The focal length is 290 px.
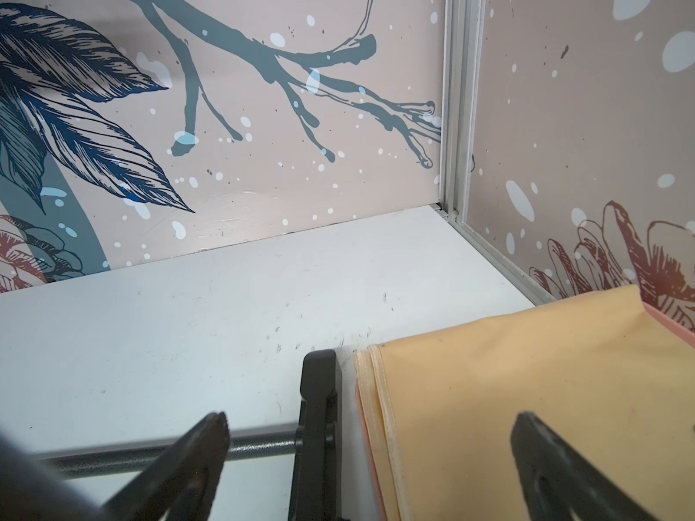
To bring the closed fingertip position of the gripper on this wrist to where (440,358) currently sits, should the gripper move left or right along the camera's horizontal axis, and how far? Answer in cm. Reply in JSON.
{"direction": "right", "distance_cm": 6.3}

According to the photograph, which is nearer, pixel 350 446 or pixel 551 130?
pixel 350 446

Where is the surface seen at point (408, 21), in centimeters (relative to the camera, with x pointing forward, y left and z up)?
(42.0, -9.0, 32.6)

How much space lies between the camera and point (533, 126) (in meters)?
0.326

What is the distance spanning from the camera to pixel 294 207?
50.8 cm

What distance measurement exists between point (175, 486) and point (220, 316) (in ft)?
0.888

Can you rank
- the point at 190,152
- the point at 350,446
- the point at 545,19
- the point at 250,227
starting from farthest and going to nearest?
the point at 250,227, the point at 190,152, the point at 545,19, the point at 350,446

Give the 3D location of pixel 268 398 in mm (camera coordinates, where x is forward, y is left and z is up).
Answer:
(243, 63, -104)

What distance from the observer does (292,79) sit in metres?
0.433

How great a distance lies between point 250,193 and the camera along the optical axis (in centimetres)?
48.8

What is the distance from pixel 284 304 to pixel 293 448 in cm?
15.0

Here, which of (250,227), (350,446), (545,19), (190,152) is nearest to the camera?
(350,446)

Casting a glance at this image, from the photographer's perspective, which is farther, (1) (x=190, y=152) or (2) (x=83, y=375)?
(1) (x=190, y=152)

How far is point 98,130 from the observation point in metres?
0.421

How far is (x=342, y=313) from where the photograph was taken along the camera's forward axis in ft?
1.015

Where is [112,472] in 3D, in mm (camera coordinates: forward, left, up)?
(215, 161, -137)

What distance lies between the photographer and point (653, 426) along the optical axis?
17.2 cm

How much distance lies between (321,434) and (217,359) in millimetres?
145

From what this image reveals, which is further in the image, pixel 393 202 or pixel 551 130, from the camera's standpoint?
pixel 393 202

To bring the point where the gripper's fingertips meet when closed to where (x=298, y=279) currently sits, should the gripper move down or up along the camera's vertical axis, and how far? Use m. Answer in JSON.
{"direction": "up", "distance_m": 0.028}

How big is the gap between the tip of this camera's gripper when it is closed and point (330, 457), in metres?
0.101

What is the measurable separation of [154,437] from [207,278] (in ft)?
0.650

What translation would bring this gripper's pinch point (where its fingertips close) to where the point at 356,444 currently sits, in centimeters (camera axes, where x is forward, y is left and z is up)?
(10.7, 0.0, -6.9)

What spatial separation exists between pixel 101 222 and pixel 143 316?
0.215 meters

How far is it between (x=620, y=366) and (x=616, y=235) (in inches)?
4.73

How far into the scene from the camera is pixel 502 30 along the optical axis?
1.123ft

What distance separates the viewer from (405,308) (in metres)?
0.303
